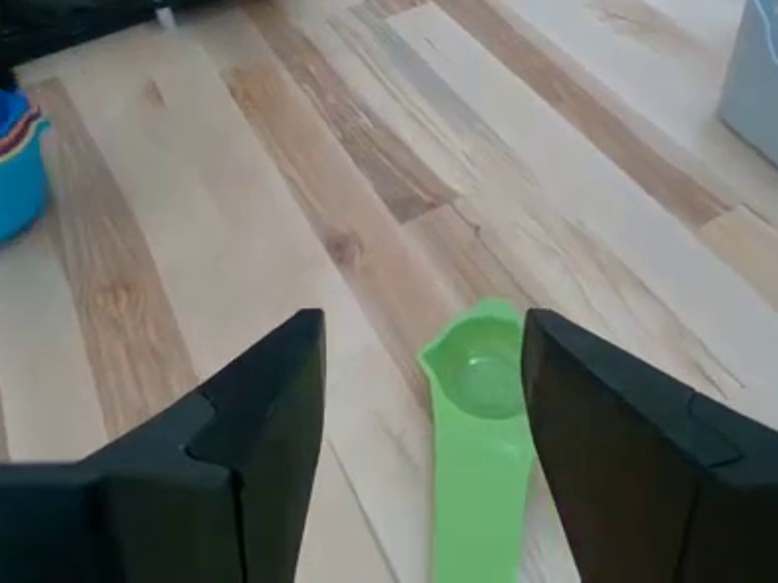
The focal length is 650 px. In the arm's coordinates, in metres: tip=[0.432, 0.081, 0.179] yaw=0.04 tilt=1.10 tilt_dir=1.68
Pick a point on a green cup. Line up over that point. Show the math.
Green cup: pixel (476, 373)
Spot straight below the gripper: below the image
Offset right in the image ≈ 0.014 m
Offset up in the image ≈ 0.086 m
Image right, in the arm's axes = (cos(yaw), sin(yaw)) = (cos(0.04), sin(0.04)) = (0.999, 0.040)
Image up, in the arm's axes = (-sin(yaw), cos(yaw)) = (-0.040, 0.999)
Move = offset right * image right + offset up * image up = 0.014 * (0.999, 0.040) + 0.086 * (-0.040, 0.999) = (0.011, 0.086) m
New position = tip + move = (0.432, 0.081) + (0.011, 0.086) = (0.443, 0.167) m
Length of the move = sqrt(0.011^2 + 0.086^2) = 0.087 m
Lined up to begin with (within 0.02 m)? 0.087 >= 0.02, so no
